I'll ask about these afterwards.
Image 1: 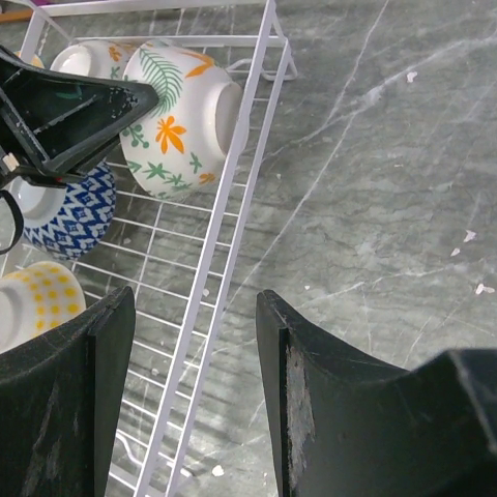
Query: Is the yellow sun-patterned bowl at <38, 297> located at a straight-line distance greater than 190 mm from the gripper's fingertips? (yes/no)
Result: yes
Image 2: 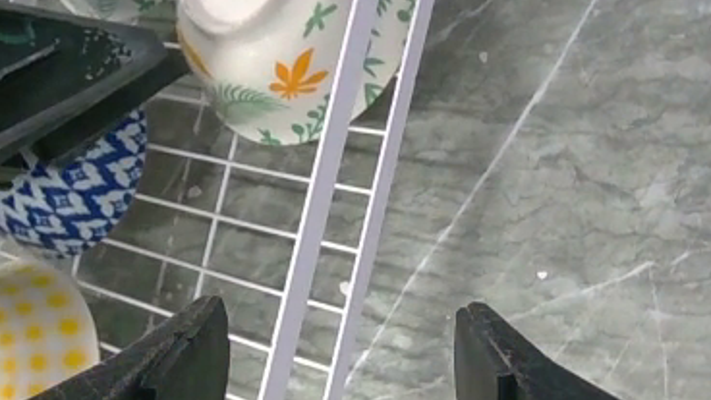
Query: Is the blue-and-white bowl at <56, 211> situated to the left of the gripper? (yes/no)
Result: yes
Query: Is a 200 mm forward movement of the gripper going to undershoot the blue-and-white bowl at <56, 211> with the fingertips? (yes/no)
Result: no
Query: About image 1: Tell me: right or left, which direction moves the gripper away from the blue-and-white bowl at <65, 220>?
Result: right
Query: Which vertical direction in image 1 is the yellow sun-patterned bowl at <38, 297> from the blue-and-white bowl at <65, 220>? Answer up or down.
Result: down
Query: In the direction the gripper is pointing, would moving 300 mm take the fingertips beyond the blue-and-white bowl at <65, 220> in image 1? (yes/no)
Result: yes
